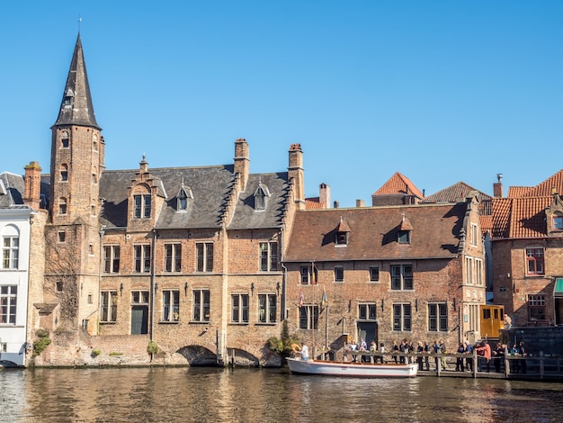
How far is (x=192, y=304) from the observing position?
5512 cm

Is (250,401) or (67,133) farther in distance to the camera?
(67,133)

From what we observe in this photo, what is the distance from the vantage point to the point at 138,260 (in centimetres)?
5688

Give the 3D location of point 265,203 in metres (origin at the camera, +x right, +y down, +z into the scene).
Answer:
(-1.11, -0.54, 56.00)

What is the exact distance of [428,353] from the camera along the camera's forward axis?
4706 centimetres

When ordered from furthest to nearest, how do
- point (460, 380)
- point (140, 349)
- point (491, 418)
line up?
point (140, 349)
point (460, 380)
point (491, 418)

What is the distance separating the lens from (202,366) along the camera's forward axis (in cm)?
5444

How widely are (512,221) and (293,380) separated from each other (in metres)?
23.0

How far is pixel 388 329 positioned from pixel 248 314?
9.55 metres

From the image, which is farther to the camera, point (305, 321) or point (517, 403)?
point (305, 321)

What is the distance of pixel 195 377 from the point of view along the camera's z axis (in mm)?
47250

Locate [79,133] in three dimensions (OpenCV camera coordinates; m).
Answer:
(-14.15, -5.45, 55.75)

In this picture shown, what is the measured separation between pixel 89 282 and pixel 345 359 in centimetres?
1878

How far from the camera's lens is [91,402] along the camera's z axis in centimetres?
3653

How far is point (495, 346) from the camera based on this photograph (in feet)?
169

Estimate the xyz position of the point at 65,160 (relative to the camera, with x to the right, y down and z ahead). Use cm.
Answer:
(-1516, -356, 5575)

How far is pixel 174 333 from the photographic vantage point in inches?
2157

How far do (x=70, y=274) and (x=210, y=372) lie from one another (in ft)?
40.3

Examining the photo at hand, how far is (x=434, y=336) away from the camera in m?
50.2

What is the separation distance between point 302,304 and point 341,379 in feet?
26.9

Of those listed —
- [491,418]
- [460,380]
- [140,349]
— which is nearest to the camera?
[491,418]

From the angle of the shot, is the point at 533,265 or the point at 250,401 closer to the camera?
the point at 250,401

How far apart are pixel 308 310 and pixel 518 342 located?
44.2 feet
